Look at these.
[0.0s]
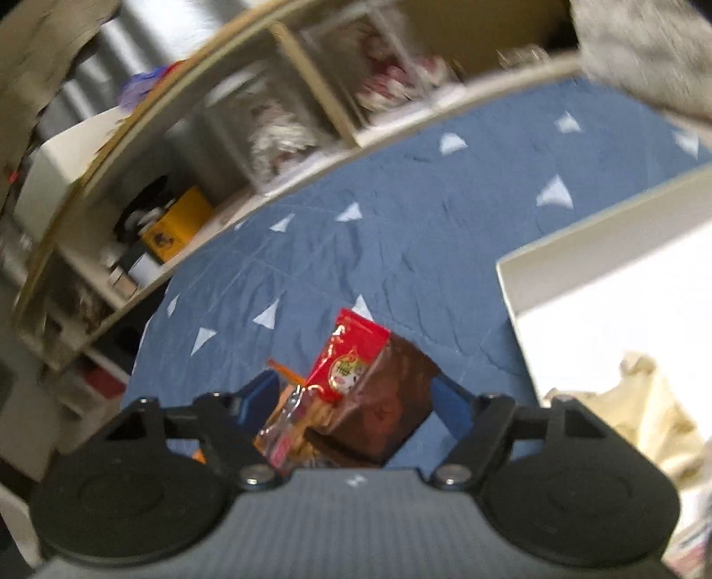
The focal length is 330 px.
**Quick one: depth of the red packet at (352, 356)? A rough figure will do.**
Looks like 22 cm.

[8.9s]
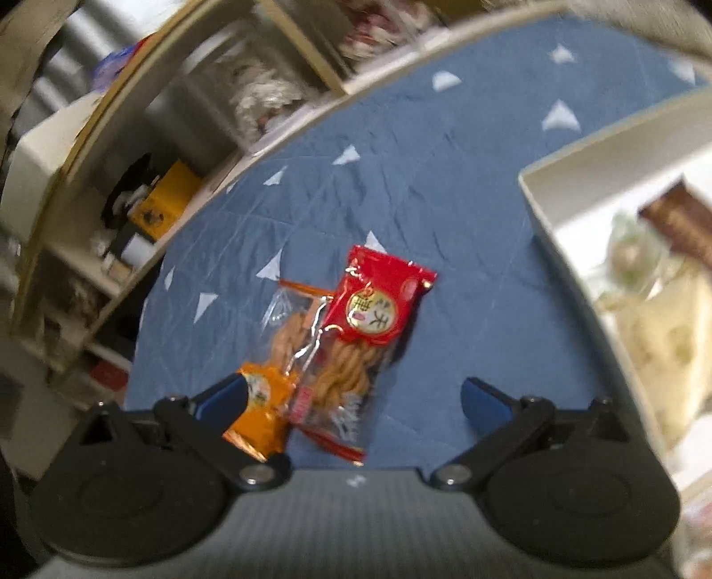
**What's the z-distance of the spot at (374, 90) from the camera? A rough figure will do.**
Its depth is about 41 cm.

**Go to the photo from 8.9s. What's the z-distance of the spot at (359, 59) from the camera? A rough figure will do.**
About 44 cm.

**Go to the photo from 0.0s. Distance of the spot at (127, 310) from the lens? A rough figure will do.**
The depth is 69 cm.

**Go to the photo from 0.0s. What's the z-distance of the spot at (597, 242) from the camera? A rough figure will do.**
16 cm from the camera.

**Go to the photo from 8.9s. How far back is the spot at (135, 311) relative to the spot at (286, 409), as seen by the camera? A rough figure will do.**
Close to 58 cm.

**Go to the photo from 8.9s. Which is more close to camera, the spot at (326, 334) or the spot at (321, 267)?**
Closer: the spot at (326, 334)

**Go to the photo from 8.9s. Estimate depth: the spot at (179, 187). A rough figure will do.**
Roughly 65 cm.

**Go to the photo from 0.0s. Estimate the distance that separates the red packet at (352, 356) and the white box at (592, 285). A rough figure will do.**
That's roughly 17 cm.

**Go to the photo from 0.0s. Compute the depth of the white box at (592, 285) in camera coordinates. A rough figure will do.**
It's 18 cm away.

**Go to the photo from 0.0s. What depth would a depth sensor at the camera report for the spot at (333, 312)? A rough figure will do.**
The camera is 29 cm from the spot at (333, 312).

